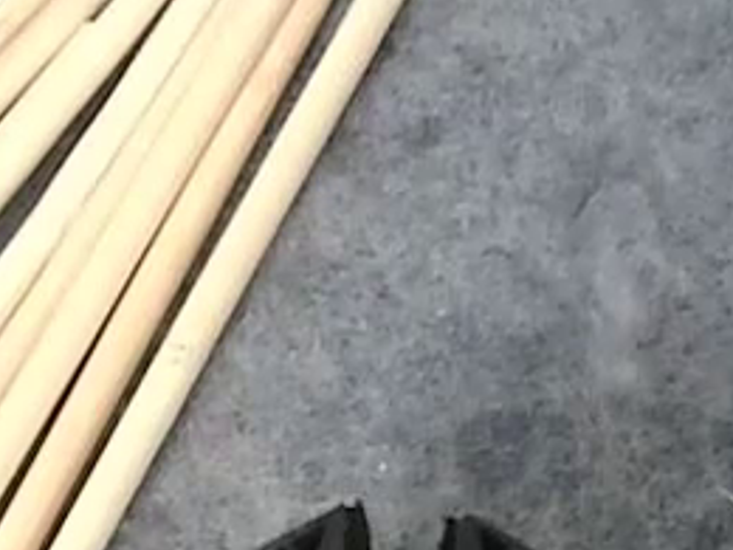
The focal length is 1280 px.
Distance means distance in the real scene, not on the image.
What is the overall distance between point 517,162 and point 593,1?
0.023 metres

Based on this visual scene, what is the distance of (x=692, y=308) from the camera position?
0.148 meters

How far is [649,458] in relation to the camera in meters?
0.145

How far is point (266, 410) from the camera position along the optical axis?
15.5 cm

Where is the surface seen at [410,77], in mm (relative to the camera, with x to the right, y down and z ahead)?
(6, -25, 163)

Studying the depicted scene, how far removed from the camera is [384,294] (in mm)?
156

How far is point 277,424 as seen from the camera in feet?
0.505

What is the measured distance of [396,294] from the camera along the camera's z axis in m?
0.156

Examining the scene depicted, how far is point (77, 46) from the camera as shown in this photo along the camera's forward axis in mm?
169

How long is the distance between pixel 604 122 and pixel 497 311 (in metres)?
0.027

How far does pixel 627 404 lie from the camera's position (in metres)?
0.147

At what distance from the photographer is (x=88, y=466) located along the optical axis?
156mm

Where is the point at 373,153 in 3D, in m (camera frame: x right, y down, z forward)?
(0.001, -0.015, 0.161)

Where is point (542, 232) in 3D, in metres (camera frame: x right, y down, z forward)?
(0.021, -0.005, 0.154)

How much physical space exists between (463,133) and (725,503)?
55 mm

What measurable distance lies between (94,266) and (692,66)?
77 mm

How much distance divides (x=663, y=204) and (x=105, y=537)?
7.7cm
